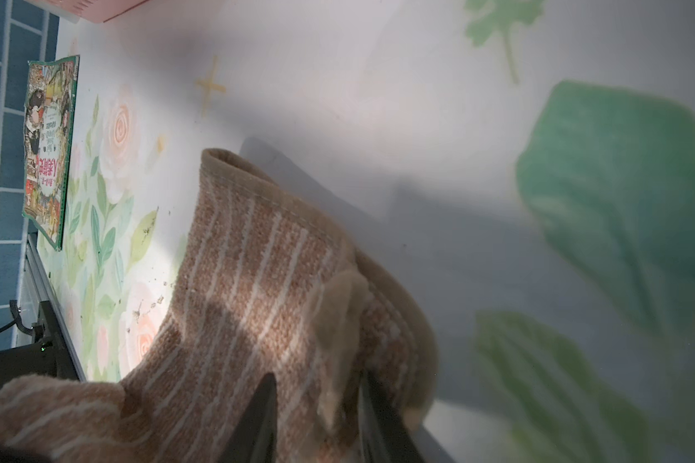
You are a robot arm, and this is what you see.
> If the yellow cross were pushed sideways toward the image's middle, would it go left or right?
Right.
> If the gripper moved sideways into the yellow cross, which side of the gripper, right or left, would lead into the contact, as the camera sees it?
Left.
